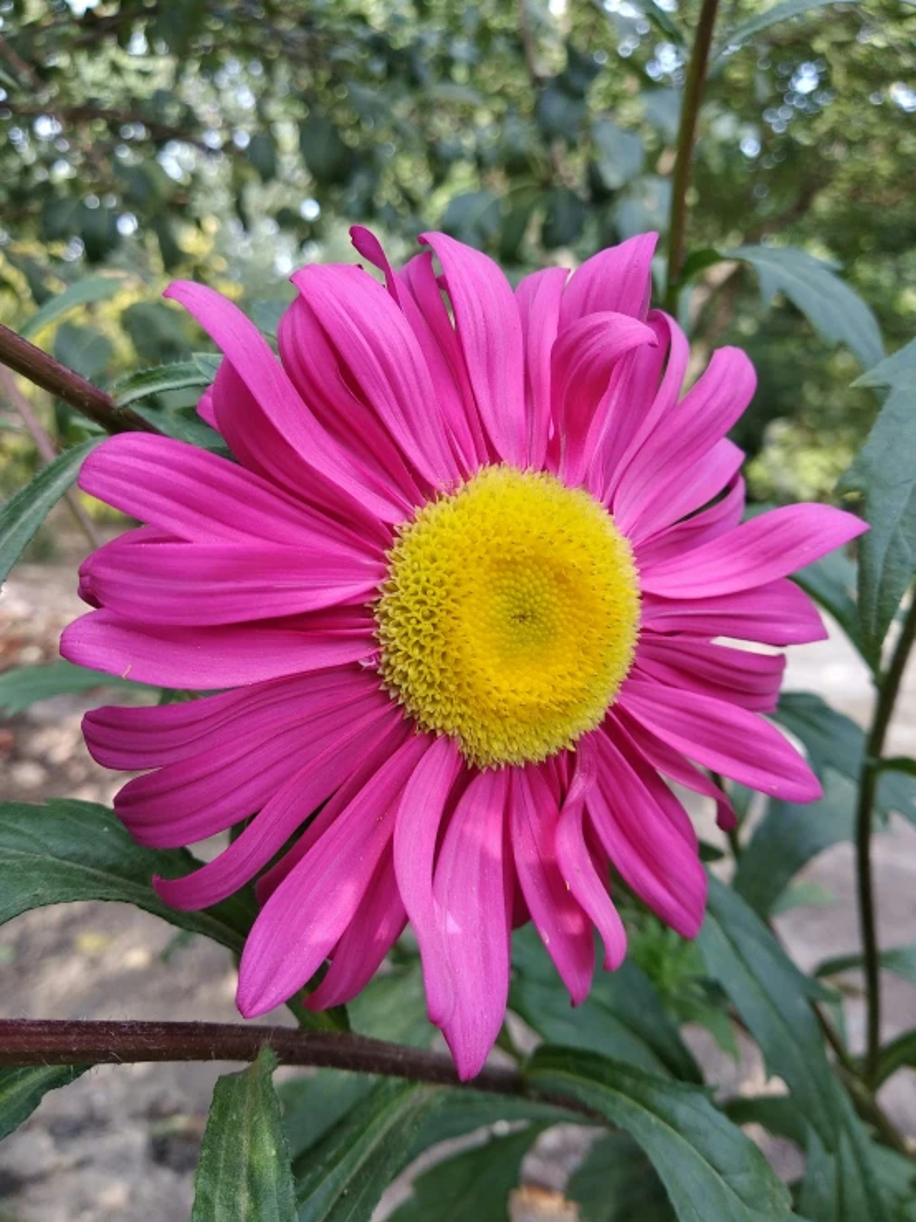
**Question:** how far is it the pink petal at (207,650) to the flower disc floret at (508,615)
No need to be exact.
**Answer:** 3 cm

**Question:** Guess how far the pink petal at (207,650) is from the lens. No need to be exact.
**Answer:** 12 cm

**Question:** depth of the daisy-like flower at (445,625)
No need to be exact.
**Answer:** 13 cm

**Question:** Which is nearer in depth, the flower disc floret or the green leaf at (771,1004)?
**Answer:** the flower disc floret

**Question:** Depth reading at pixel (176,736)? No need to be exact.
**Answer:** 12 cm

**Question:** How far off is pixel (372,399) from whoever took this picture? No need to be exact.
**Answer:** 12 cm

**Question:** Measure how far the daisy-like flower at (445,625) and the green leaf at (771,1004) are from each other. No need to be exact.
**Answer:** 8 cm

